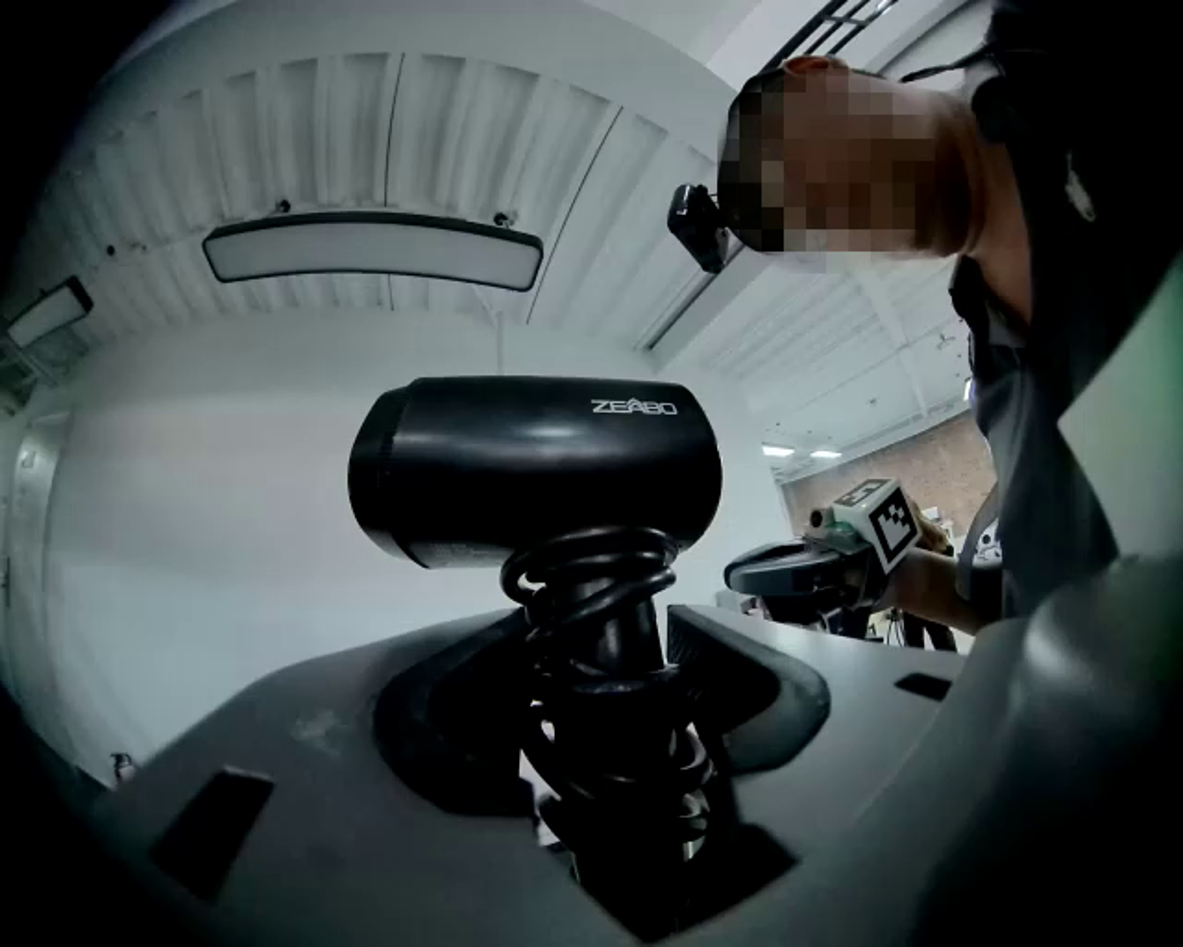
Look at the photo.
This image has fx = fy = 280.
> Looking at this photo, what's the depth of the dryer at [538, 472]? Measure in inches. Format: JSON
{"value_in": 3.7}
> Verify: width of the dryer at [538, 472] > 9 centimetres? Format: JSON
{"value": false}
